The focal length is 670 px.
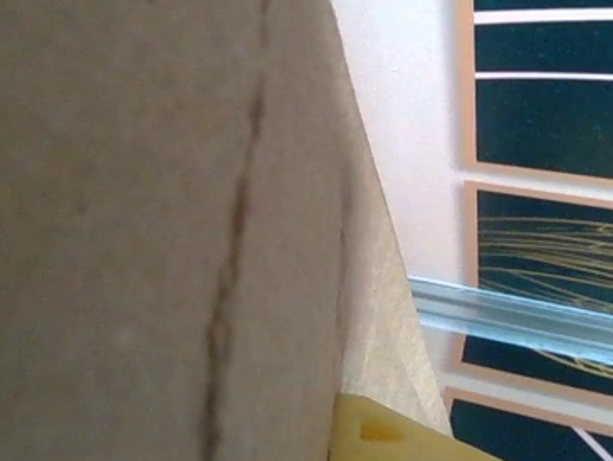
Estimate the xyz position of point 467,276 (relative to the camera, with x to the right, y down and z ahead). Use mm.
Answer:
(183, 52, 762)

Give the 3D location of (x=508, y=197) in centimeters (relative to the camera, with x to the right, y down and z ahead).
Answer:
(18.1, -3.0, 59.9)

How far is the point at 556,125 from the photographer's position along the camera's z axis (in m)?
0.497

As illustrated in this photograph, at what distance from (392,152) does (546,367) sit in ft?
1.112

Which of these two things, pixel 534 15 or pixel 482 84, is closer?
pixel 534 15

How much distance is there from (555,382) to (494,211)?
9.64 inches

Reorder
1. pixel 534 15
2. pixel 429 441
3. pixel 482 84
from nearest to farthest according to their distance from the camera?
pixel 429 441 < pixel 534 15 < pixel 482 84

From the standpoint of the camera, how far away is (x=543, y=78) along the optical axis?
0.459 m

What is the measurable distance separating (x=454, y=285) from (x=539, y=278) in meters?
0.107

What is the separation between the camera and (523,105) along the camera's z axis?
0.489 meters

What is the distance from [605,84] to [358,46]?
17.3cm

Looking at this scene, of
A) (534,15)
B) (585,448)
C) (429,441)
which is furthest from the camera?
(585,448)

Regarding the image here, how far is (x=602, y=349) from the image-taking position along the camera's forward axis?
73.9cm

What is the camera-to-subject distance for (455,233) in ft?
2.237

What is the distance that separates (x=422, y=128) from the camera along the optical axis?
1.800 feet

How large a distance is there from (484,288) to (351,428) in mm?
721

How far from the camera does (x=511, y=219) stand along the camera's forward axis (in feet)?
2.059

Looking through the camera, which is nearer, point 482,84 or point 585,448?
point 482,84

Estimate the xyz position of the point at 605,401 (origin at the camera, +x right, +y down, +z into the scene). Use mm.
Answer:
(322, 183, 728)

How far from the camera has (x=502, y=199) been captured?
0.604 m

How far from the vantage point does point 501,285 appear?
754 mm

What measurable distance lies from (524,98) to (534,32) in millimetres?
65
